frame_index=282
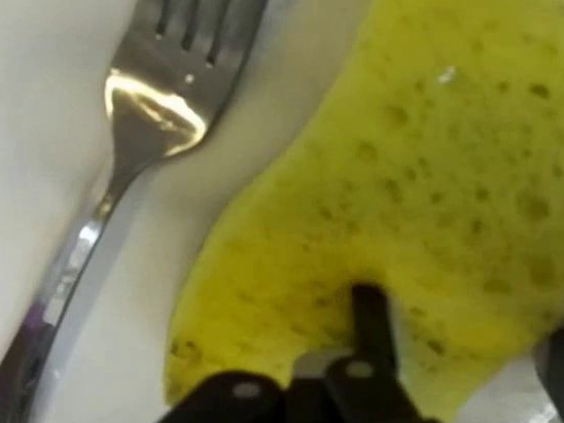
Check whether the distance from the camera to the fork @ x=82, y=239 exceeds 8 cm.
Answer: Yes
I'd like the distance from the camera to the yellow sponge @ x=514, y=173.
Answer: 15 cm
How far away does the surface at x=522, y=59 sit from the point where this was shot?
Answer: 14 cm
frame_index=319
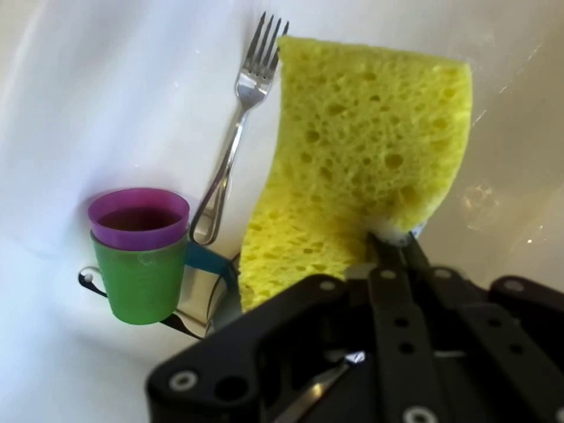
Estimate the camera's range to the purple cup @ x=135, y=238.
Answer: 33 cm
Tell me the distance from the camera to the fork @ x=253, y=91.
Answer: 36 cm
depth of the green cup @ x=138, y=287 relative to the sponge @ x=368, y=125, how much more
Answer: 22 cm
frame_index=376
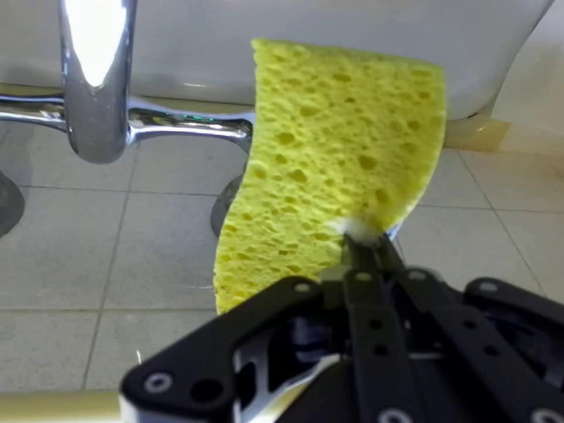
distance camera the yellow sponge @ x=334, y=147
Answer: 14 cm
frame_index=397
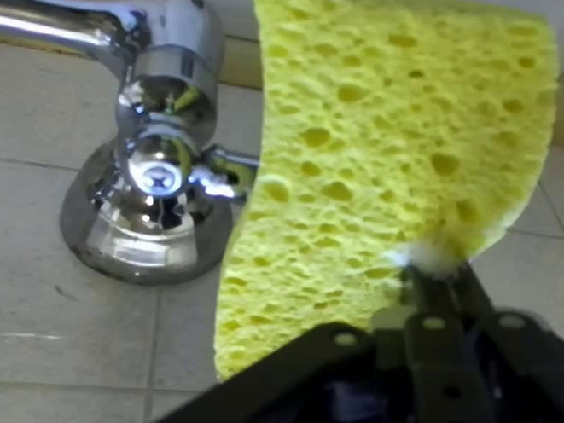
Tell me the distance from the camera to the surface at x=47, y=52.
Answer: 35 cm
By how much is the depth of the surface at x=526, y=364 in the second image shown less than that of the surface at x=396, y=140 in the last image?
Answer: 6 cm
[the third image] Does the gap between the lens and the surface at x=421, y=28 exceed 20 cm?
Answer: Yes
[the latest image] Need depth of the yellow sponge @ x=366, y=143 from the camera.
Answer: 14 cm
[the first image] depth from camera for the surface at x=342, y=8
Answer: 16 cm
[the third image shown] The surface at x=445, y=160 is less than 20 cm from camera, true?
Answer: No
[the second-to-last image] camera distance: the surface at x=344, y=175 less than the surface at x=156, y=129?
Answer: Yes
